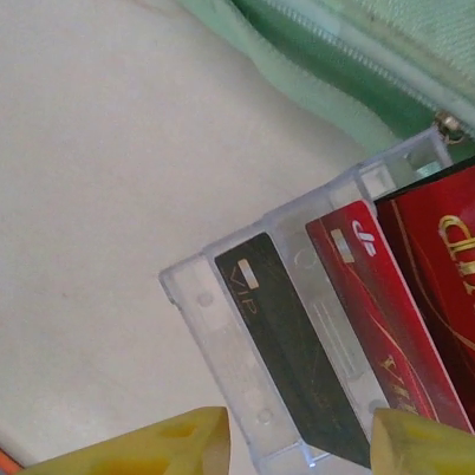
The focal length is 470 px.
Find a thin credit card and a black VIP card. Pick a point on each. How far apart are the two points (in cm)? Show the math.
Thin credit card: pixel (349, 241), depth ≈ 13.6 cm
Black VIP card: pixel (254, 273), depth ≈ 16.4 cm
Offset across the image ≈ 3.2 cm
Depth offset = 16.4 - 13.6 = 2.8 cm
Distance = √(offset across the image² + depth offset²) = √(3.2² + 2.8²) = 4.3 cm
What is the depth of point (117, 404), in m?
0.215
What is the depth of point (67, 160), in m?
0.206
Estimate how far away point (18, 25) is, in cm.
20.1
